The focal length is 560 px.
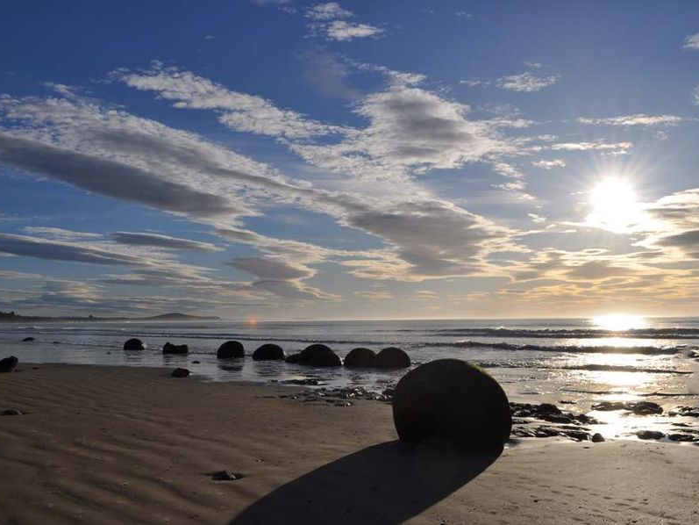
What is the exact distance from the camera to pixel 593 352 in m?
32.6

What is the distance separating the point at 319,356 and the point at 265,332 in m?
47.3

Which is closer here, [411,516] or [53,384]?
[411,516]

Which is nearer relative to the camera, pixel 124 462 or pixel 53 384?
pixel 124 462

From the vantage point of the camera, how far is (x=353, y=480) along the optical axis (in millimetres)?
6307

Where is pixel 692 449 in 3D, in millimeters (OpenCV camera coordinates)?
(5136, 2796, 8336)

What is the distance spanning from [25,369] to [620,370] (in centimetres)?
2175

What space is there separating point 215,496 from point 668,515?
4391 mm

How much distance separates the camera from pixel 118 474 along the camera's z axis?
6.08 meters

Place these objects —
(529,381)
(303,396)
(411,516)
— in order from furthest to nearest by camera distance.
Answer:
(529,381), (303,396), (411,516)

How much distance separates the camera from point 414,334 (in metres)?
58.6

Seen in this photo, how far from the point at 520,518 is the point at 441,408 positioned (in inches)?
108

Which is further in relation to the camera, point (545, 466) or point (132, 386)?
point (132, 386)

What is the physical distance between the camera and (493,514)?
17.4 feet

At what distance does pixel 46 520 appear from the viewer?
15.5 ft

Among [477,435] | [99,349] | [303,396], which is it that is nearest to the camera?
[477,435]

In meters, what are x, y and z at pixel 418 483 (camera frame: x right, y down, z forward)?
(0.78, 2.50, 6.33)

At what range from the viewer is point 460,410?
7.87 meters

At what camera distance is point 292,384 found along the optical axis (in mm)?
16678

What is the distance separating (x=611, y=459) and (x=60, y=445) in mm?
7293

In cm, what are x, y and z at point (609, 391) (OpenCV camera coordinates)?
(717, 356, 1541)

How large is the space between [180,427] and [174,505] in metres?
3.98

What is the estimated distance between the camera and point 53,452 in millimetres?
6888
